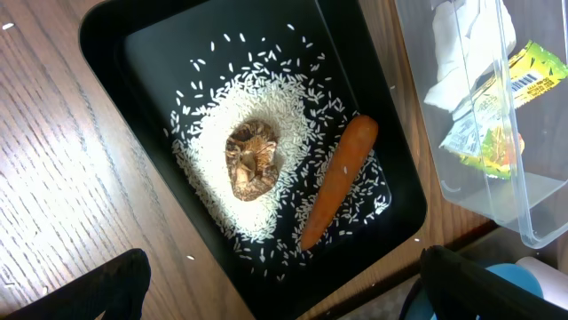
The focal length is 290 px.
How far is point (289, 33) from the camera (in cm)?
24.2
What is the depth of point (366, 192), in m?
0.30
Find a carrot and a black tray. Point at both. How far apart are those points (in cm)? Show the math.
Carrot: pixel (361, 130), depth ~ 25.1 cm
Black tray: pixel (330, 20), depth ~ 24.6 cm
Gap across the image ~ 9.7 cm
Depth gap = 25.1 - 24.6 = 0.5 cm
Total distance = sqrt(gap across the image**2 + depth gap**2) = sqrt(9.7**2 + 0.5**2) = 9.7 cm
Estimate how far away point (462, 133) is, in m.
0.27
